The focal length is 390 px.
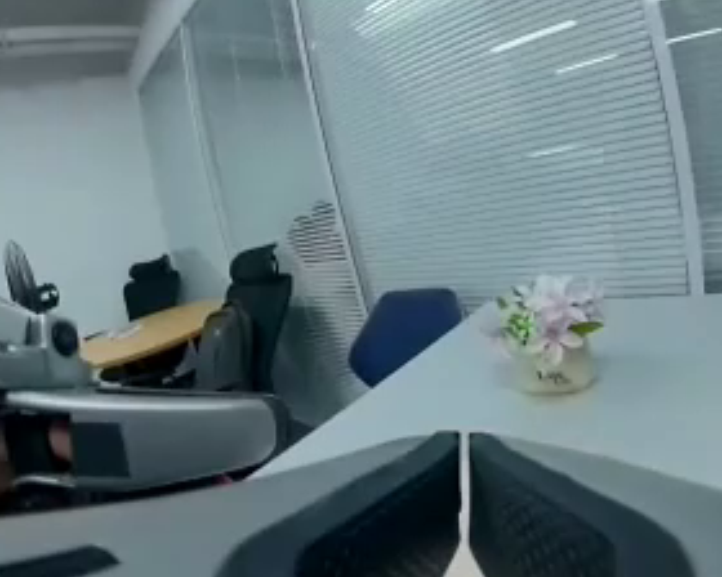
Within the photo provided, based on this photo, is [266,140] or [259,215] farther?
[259,215]

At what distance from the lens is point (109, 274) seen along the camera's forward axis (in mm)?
2759

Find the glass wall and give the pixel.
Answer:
[488,86]

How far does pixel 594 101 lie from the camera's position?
65.5 centimetres

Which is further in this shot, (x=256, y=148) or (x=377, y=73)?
(x=256, y=148)

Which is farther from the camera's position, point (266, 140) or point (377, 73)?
point (266, 140)

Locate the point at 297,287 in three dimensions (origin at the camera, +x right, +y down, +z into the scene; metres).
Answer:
(-0.280, -0.004, 1.753)

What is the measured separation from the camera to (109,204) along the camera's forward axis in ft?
8.927

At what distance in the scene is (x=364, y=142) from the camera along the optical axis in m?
1.188

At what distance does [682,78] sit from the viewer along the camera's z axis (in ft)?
1.657

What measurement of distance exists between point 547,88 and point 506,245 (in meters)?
0.410

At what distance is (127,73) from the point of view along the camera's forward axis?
2687mm

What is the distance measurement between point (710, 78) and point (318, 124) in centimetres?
116.6

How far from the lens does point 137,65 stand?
254.6 centimetres

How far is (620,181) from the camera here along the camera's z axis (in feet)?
2.216

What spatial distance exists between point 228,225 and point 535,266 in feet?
5.567

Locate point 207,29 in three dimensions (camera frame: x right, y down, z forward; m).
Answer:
(-0.839, -1.258, 1.717)

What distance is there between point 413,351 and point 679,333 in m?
0.628
